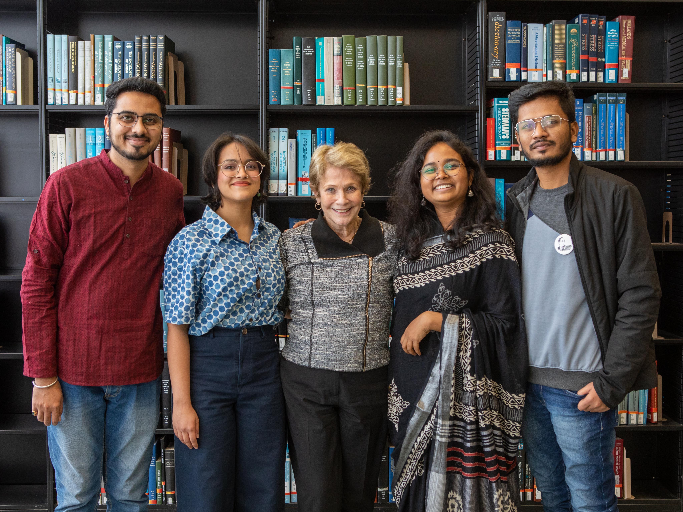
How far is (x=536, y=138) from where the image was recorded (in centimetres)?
166

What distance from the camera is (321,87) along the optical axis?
2.57 meters

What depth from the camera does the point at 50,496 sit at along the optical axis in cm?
259

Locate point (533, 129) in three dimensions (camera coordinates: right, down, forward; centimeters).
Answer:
(63, -41, 166)

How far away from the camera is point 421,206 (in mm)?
1762

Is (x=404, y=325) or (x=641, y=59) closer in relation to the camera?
(x=404, y=325)

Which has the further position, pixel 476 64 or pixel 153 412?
pixel 476 64

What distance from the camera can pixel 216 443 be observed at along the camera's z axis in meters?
1.63

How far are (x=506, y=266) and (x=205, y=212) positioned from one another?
100 centimetres

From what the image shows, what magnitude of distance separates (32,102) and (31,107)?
0.07 meters

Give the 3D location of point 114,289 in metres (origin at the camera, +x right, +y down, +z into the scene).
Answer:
(-0.74, 0.11, 1.68)

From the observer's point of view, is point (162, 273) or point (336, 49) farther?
point (336, 49)

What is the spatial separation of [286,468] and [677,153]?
8.76 ft

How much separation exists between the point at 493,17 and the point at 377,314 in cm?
173

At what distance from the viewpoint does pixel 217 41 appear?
2.86 metres

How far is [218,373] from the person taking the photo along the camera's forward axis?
163cm

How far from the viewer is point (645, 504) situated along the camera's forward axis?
2.65 m

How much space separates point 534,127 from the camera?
1661 millimetres

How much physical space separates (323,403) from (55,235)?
1.02m

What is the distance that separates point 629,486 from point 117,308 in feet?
8.79

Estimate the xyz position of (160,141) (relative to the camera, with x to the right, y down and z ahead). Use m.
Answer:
(-0.81, -0.52, 2.31)
